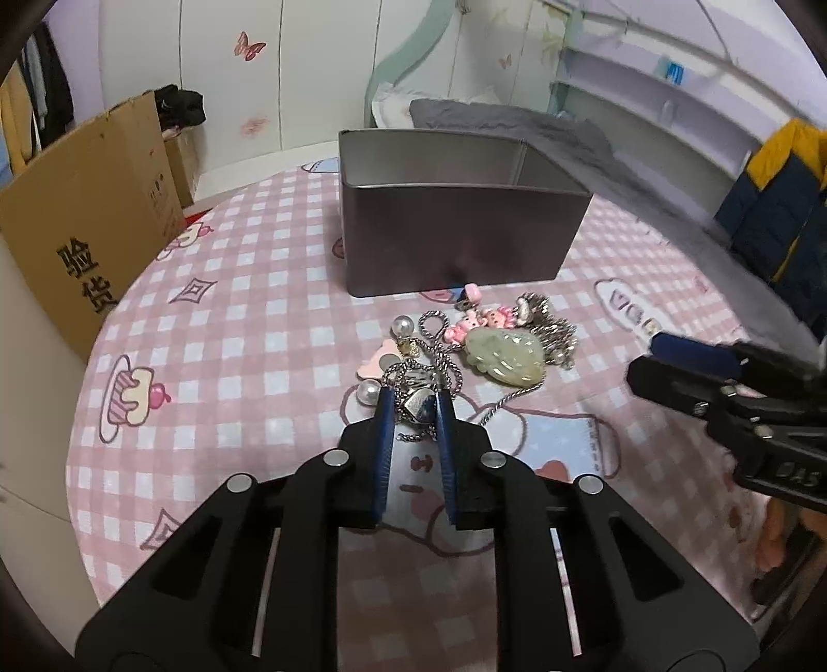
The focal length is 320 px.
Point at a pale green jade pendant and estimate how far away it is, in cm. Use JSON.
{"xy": [512, 355], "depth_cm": 14.7}
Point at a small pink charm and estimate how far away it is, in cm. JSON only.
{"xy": [455, 334], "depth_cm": 15.9}
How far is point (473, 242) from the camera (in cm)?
16.2
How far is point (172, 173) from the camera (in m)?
0.684
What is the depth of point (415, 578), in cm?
8.6
